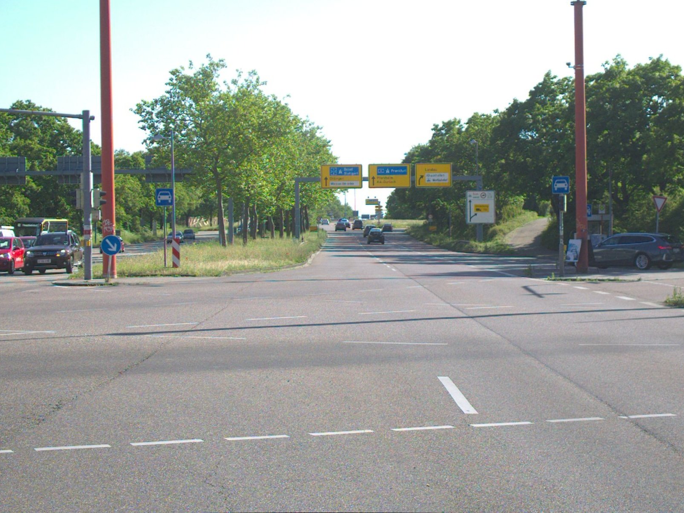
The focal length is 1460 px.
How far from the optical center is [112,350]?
18.8 m

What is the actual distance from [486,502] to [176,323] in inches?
638

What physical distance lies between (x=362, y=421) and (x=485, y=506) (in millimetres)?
3776

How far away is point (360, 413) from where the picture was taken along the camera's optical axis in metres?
12.6

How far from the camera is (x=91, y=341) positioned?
2039 cm

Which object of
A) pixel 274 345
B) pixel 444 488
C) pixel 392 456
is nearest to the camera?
pixel 444 488

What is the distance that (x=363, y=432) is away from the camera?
11.5 m

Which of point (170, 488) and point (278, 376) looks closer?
point (170, 488)

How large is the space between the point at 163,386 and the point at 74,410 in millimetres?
1877

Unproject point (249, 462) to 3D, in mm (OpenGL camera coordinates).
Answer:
(-634, -1403, -10031)

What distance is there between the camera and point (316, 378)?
50.8 feet

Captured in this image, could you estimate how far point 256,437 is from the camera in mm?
11174

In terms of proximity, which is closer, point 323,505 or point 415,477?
point 323,505

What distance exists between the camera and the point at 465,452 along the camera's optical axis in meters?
10.5

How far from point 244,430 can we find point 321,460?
1.77 m

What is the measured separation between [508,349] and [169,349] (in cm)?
443

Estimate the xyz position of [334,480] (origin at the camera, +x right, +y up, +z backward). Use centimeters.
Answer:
(-4, -142, -937)

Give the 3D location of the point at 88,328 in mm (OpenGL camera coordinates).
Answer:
(-4018, -1129, -23200)

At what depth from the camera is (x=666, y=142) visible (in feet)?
247

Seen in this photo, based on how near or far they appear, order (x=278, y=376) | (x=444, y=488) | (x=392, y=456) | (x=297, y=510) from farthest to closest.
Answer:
(x=278, y=376), (x=392, y=456), (x=444, y=488), (x=297, y=510)

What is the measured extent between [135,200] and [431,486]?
35.0 m

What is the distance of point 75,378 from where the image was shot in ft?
50.5

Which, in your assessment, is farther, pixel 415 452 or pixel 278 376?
pixel 278 376
